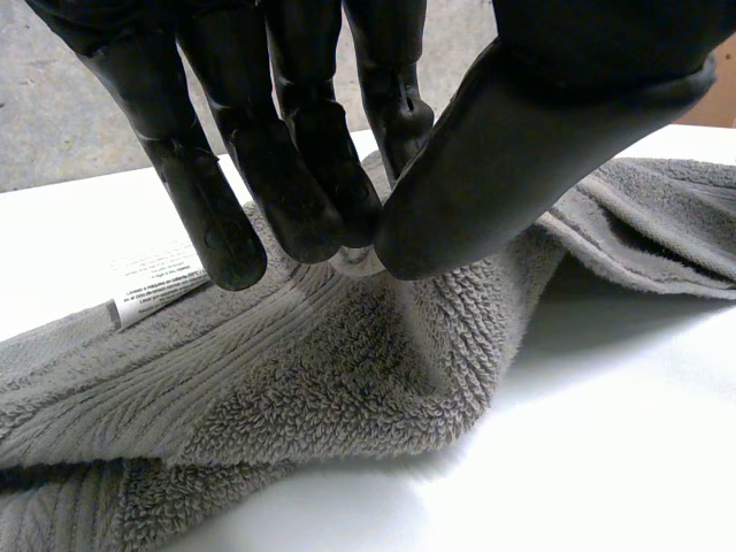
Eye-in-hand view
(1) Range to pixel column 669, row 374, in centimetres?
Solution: Roughly 18.9 cm
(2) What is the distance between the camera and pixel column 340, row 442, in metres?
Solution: Roughly 0.154 m
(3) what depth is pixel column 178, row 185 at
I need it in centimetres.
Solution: Roughly 11.6 cm
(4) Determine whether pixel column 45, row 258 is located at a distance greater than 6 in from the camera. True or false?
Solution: True
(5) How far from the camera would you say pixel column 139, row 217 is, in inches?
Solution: Roughly 17.3 in
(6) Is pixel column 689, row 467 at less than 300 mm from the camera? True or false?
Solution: True
